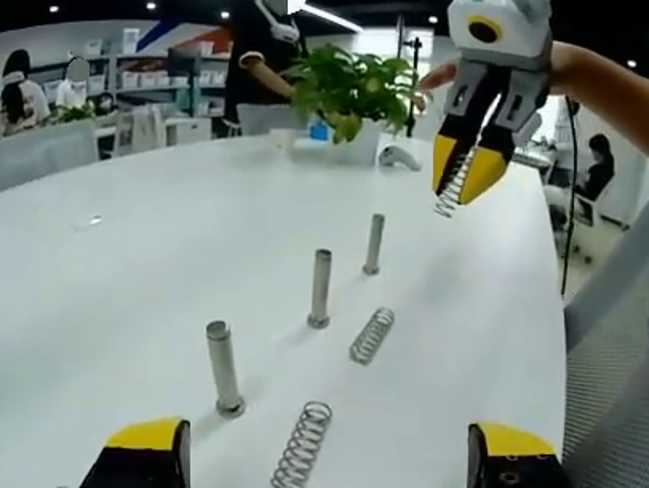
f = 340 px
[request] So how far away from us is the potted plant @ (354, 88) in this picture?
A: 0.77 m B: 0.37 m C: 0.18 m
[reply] A
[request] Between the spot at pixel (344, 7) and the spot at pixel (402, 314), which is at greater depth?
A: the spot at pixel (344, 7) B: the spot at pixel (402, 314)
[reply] A
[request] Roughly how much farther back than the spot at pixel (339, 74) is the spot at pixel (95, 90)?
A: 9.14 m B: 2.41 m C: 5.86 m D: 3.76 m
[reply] B
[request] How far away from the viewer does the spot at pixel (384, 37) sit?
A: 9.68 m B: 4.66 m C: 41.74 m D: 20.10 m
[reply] B
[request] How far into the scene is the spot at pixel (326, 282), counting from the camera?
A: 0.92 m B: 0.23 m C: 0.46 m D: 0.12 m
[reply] B
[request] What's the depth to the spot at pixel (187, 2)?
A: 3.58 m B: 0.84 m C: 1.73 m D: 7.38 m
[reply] A
